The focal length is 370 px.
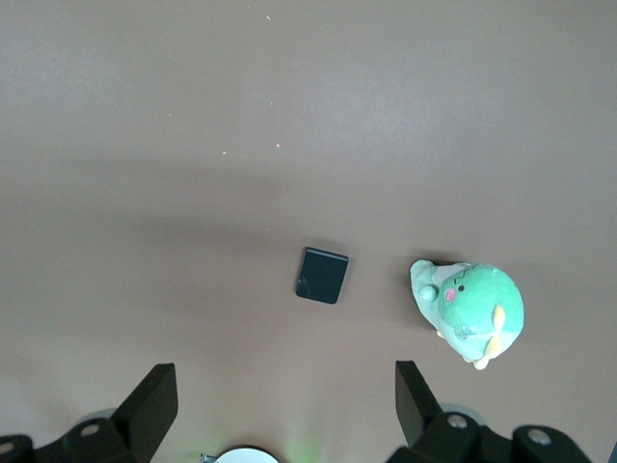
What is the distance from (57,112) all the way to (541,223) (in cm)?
77.6

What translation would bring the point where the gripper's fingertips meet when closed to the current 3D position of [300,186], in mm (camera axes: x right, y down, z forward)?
(-6, -133, 424)

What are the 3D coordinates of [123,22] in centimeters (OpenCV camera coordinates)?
(-26.9, -30.3, 53.2)

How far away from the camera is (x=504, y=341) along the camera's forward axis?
448 millimetres

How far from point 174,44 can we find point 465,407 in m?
0.780

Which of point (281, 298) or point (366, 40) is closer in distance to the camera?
point (366, 40)

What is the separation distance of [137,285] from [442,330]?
49.2 centimetres

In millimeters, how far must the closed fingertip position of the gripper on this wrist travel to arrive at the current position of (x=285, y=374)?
544

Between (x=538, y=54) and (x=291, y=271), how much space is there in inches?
19.33

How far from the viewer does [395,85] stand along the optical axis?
1.795 ft

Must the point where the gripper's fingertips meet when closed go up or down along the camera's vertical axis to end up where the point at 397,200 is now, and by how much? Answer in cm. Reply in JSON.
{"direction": "up", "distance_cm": 11.2}

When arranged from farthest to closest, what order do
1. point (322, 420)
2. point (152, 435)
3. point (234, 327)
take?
point (322, 420)
point (234, 327)
point (152, 435)

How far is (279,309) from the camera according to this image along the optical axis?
639mm

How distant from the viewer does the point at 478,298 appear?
450 millimetres

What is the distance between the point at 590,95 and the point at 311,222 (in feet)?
1.490

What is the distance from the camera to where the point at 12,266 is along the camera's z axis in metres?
0.626

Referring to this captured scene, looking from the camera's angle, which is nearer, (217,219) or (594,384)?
(217,219)

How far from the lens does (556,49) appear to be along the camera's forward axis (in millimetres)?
531

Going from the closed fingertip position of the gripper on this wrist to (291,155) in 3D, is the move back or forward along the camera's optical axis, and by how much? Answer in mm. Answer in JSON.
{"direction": "forward", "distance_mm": 412}

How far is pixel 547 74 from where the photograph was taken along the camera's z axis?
539 millimetres

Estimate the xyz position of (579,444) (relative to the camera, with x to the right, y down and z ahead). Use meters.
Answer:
(0.506, 0.397, 0.697)

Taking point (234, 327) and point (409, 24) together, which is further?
point (234, 327)

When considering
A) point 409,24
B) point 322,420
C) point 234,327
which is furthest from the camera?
point 322,420

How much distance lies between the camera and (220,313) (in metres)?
0.643

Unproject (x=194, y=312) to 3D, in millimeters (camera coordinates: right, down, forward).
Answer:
(-201, 136, 642)

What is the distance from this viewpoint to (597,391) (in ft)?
2.193

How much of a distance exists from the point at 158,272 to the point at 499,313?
0.516 meters
